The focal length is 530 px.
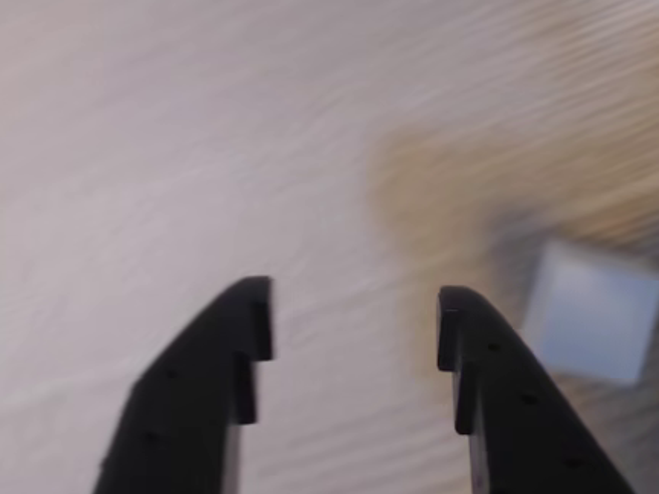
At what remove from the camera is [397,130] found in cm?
18.0

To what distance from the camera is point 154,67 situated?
0.641 feet

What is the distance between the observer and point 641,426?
0.16 meters

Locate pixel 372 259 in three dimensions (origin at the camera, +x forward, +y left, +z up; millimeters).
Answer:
(176, -15, -4)

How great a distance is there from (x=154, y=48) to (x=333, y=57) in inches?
2.52

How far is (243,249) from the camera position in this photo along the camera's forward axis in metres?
0.18

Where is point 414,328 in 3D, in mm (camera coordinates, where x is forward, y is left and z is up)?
(173, -28, -27)

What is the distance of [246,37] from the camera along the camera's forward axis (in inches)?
7.55

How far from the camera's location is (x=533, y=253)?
16.7cm

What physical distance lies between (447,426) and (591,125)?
10.8cm

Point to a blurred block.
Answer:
(592,311)

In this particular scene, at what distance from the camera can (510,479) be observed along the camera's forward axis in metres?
0.07

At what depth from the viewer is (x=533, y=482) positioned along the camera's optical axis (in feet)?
0.23
